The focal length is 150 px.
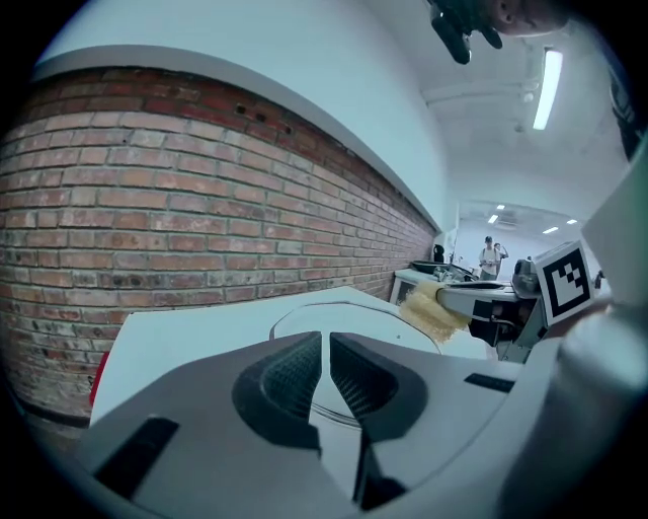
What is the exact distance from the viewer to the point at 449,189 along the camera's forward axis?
7.764 feet

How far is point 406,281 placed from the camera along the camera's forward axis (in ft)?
4.300

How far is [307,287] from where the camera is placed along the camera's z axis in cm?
71.5

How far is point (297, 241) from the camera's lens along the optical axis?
0.630 meters

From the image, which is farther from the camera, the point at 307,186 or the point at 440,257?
the point at 440,257

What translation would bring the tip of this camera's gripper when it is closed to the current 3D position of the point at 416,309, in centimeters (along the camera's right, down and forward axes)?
(12.5, 2.2, 8.9)

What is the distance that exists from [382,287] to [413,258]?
849 millimetres

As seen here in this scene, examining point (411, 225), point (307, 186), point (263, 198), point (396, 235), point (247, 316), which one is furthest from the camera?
point (411, 225)

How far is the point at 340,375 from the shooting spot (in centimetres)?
8.9

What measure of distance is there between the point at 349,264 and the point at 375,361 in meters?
0.845

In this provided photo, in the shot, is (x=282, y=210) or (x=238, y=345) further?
(x=282, y=210)

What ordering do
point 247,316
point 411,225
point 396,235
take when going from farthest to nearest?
point 411,225, point 396,235, point 247,316

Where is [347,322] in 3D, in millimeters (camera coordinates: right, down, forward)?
(61, 179, 404)

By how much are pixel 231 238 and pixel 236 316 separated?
0.254 meters

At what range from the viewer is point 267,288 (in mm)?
578

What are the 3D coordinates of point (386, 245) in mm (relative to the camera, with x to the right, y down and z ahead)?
(487, -103, 1185)

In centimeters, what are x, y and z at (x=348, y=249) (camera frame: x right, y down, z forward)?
(13.1, -5.0, 86.9)

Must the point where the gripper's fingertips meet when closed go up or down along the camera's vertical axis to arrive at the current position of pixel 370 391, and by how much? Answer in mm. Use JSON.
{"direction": "down", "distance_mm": 18}

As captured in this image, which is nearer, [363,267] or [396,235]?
[363,267]

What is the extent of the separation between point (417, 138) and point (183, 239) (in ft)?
5.620

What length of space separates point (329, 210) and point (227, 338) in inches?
25.15

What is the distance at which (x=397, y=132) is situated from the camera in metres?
0.767

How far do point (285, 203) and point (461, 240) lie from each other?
5.402 meters

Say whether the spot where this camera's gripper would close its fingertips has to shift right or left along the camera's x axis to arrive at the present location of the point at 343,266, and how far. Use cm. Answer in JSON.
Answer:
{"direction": "right", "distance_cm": 9.4}

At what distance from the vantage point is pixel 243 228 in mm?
474

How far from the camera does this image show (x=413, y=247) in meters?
1.718

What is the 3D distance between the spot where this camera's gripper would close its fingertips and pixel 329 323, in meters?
0.307
